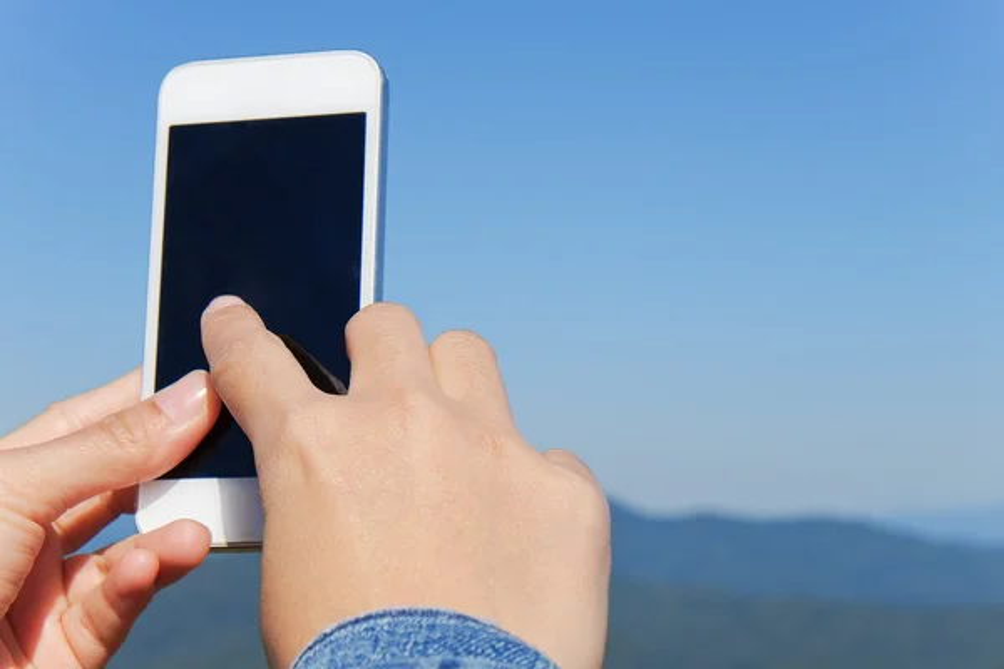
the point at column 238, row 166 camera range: 0.387m
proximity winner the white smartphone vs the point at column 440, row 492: The point at column 440, row 492
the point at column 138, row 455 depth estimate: 0.336m
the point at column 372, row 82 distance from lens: 0.381m
